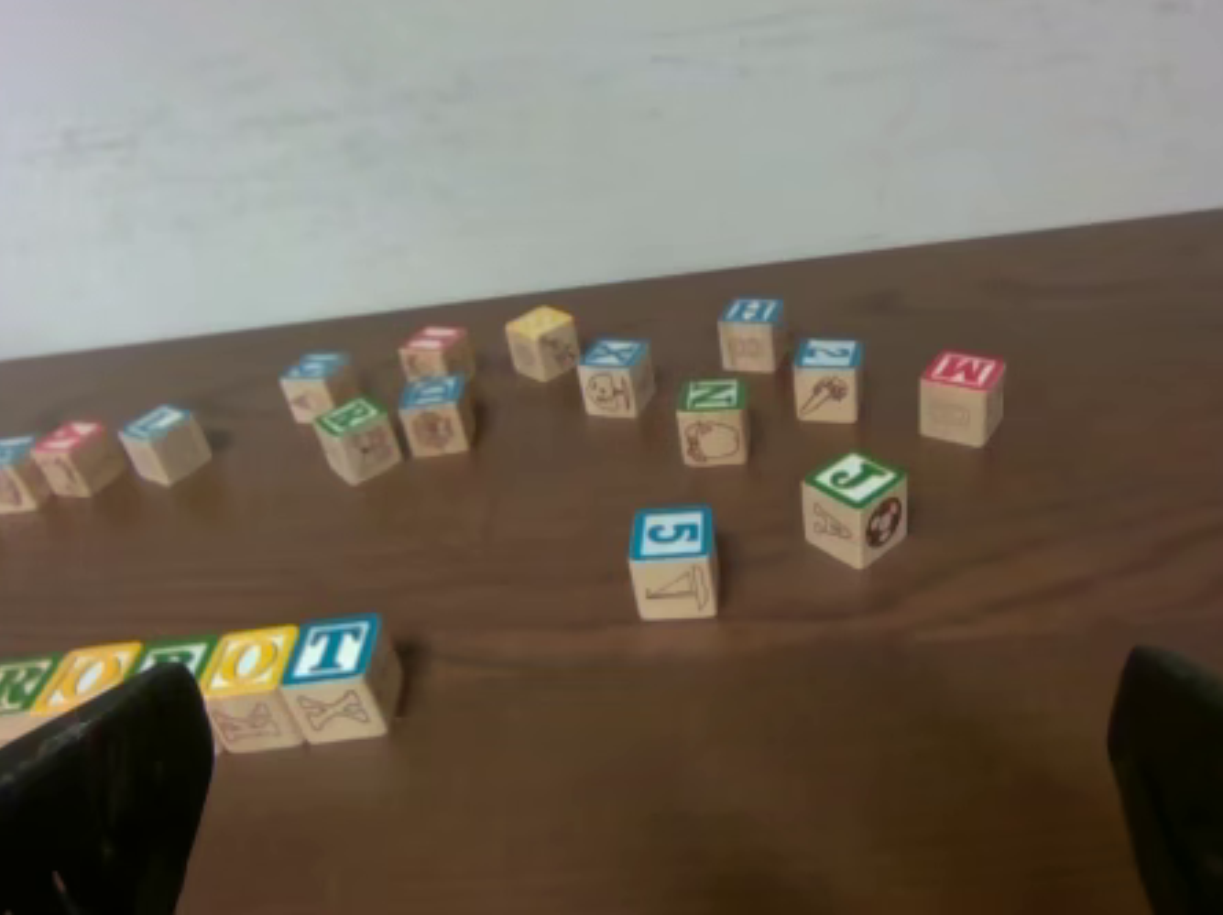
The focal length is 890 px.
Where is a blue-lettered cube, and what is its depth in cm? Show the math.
Location: (342, 677)
Opposite edges: (340, 619), (340, 740)
Apparent size = 740 - 619 = 121 px
Actual size: about 4.1 cm
Depth = focal length * actual size / apparent size = 890 * 4.1 / 121 = 30.2 cm
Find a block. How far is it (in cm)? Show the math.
Location: (856, 490)
Opposite edges: (853, 454), (853, 564)
Apparent size = 564 - 454 = 110 px
Actual size: about 4.3 cm
Depth = focal length * actual size / apparent size = 890 * 4.3 / 110 = 34.8 cm
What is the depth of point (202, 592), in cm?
39.7
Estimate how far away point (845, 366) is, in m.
0.421
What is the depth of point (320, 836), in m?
0.282
